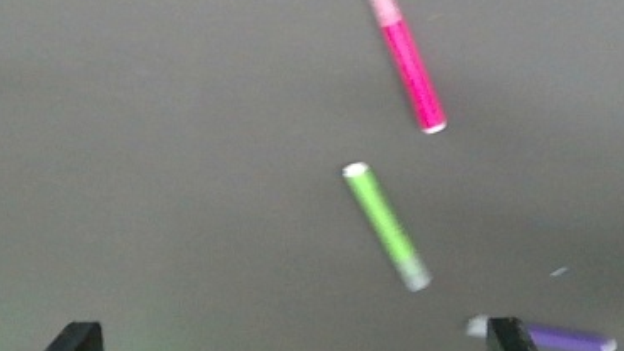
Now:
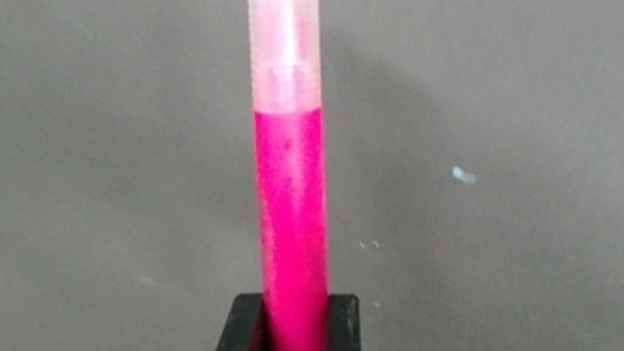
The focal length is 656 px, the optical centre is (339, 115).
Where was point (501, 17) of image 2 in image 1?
out of view
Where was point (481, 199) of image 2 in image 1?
out of view
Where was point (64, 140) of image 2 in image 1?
[285, 25]
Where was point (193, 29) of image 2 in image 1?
out of view
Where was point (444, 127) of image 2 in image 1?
out of view
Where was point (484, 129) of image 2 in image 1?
out of view
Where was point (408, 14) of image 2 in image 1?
out of view
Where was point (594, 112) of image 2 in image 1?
out of view
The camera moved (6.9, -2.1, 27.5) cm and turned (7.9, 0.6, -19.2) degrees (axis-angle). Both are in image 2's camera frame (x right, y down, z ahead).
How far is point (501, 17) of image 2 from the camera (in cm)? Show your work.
In image 1: out of view, so can't triangulate
Depth by eye: about 21.6 cm
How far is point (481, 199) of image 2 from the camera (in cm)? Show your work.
In image 1: out of view, so can't triangulate
Depth by eye: about 22.9 cm
